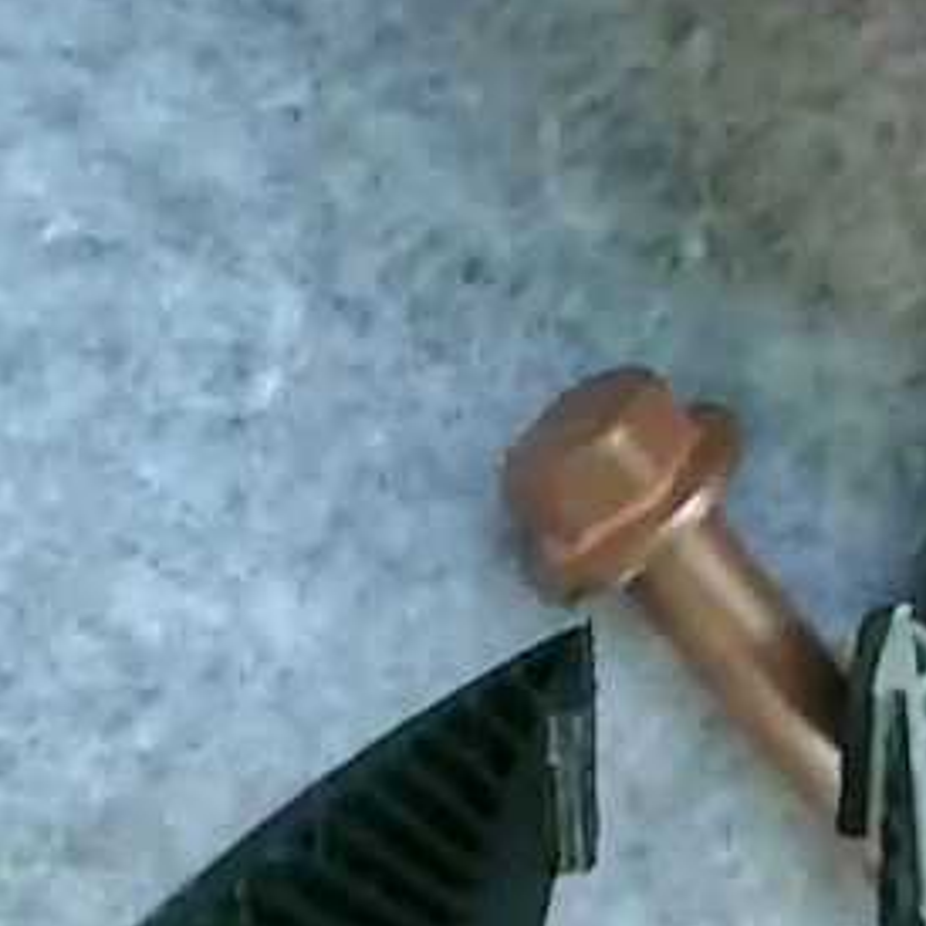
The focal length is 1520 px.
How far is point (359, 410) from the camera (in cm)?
12.0
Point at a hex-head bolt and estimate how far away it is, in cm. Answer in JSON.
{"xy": [616, 478], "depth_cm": 11.3}
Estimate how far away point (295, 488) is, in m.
0.122
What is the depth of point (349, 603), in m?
0.125
